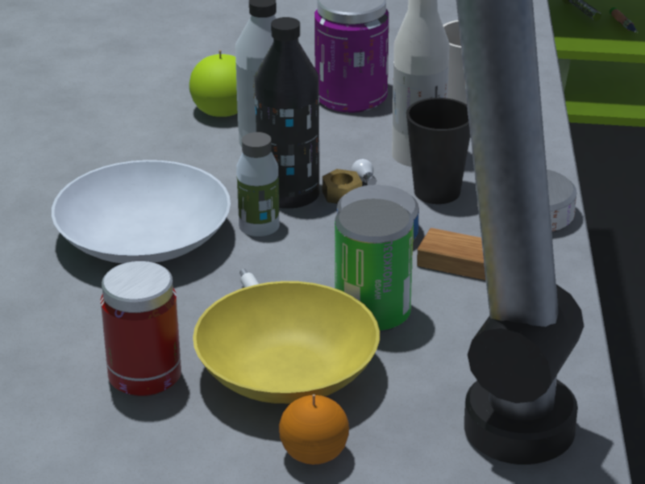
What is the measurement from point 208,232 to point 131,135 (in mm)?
290

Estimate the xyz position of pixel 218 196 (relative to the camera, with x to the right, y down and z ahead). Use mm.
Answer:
(-109, -48, 1721)

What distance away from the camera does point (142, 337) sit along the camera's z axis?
1449 millimetres

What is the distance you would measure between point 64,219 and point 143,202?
0.099 meters

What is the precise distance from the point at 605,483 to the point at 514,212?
0.260 metres

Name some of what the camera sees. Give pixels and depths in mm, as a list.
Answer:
- jar [351, 53]: 1883 mm

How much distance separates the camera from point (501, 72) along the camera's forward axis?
1.241 m

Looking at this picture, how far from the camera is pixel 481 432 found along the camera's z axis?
1.408 m

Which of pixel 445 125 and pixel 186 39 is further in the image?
pixel 186 39

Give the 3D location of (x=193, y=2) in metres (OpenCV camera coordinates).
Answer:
(-0.172, -0.320, 2.189)

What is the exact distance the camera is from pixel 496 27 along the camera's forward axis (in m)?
1.224

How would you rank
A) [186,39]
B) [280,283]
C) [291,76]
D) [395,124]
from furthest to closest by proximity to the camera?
[186,39]
[395,124]
[291,76]
[280,283]

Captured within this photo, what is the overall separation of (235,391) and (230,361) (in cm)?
6.6

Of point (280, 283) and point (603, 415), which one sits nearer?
point (603, 415)

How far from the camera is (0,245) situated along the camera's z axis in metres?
1.701

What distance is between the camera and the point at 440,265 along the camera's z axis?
5.419 ft

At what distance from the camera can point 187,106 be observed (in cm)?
194.9

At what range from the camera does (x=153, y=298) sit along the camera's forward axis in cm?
143.5
